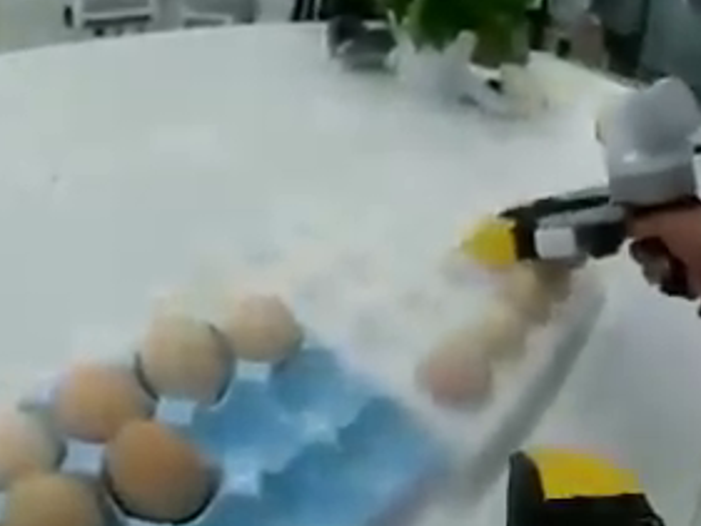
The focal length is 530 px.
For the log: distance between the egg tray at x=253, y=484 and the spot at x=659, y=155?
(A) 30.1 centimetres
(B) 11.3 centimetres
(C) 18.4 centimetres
(A) 30.1 centimetres
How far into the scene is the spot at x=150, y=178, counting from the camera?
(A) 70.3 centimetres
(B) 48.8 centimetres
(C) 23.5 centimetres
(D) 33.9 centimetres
(B) 48.8 centimetres
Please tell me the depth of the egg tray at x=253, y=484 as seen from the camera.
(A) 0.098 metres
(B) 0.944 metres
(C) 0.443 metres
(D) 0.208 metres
(D) 0.208 metres
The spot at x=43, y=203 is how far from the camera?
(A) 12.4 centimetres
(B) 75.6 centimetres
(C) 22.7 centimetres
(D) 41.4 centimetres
(D) 41.4 centimetres
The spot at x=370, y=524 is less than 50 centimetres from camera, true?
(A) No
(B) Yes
(B) Yes
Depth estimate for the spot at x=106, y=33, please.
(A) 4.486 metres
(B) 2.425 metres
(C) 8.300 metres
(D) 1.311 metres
(B) 2.425 metres
